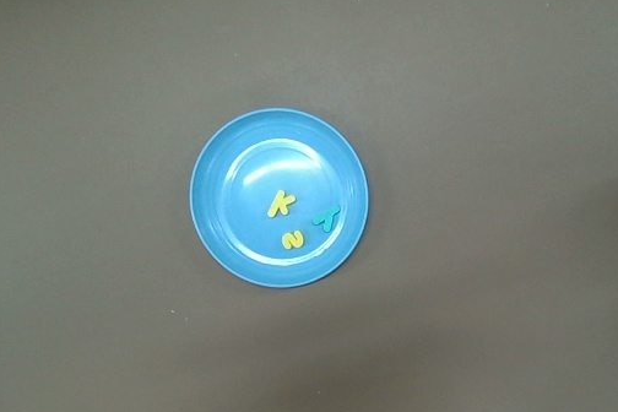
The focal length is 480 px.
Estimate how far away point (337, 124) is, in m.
0.543
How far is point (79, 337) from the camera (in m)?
0.559
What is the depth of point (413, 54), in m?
0.537
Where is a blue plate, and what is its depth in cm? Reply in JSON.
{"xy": [280, 189], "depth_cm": 54.2}
